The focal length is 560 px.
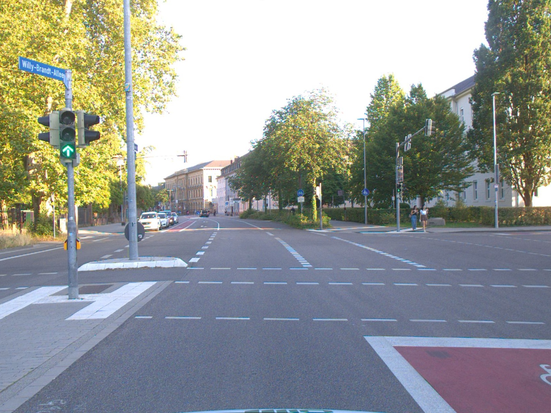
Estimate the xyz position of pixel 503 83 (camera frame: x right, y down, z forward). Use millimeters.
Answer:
(16535, -8487, 40821)

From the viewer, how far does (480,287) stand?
38.2 ft

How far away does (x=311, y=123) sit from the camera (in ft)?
146

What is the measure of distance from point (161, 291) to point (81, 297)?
1.48 m

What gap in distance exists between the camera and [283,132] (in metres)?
43.2

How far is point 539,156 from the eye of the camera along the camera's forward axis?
42887 mm

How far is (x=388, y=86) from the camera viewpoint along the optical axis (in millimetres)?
55710

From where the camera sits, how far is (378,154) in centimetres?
4784

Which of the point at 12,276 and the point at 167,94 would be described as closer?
the point at 12,276

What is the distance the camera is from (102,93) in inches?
1480

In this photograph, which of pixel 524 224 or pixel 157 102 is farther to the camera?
pixel 157 102

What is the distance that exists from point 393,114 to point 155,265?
35764 millimetres

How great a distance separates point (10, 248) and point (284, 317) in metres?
22.5

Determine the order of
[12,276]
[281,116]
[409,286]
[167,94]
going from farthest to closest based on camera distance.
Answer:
[281,116], [167,94], [12,276], [409,286]

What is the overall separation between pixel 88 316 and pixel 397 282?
6.87 metres

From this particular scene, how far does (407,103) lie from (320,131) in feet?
34.5

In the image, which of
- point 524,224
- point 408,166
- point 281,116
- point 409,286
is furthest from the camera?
point 281,116

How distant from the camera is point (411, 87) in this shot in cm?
4853

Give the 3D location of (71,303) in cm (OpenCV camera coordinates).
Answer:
(-347, 157, 937)

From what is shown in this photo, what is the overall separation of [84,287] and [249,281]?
11.4 feet

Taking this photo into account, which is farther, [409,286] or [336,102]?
[336,102]

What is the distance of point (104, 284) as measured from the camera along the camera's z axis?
38.9 feet

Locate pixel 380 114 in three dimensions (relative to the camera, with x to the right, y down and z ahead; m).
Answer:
(10.23, -8.59, 54.42)
